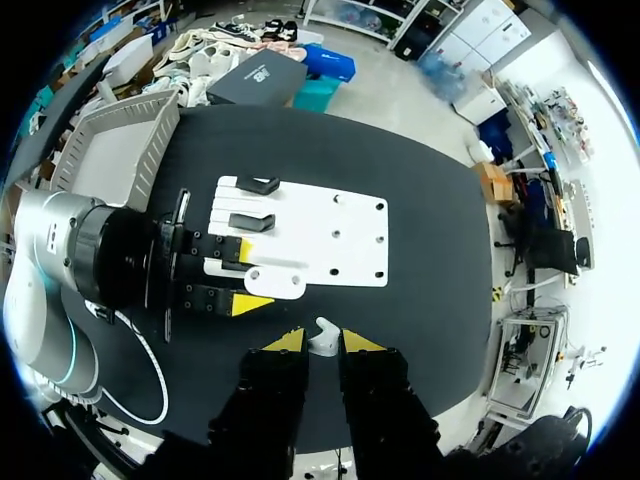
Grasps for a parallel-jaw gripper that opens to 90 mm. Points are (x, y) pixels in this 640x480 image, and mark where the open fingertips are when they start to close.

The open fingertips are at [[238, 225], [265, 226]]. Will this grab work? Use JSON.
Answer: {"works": false, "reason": "too_narrow"}

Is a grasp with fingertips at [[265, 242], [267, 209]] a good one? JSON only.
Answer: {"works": true}

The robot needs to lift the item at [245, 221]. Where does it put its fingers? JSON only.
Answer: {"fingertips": [[251, 239], [253, 212]]}

